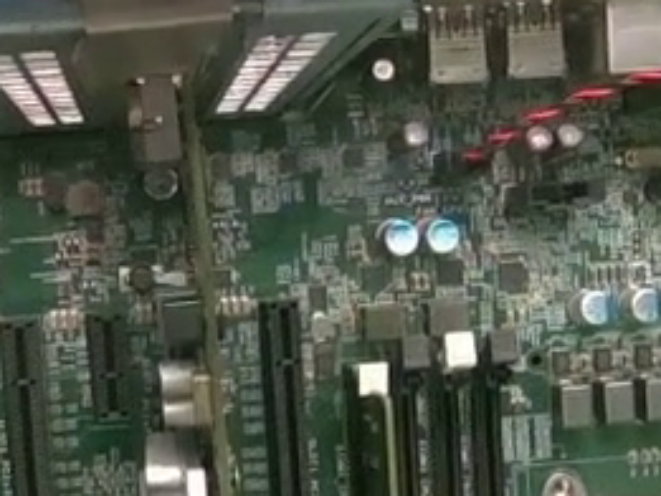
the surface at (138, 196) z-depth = 24 cm
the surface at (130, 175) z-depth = 23 cm
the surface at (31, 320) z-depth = 23 cm
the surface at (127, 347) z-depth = 23 cm
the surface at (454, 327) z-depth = 24 cm
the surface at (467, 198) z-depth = 25 cm
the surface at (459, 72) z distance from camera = 23 cm
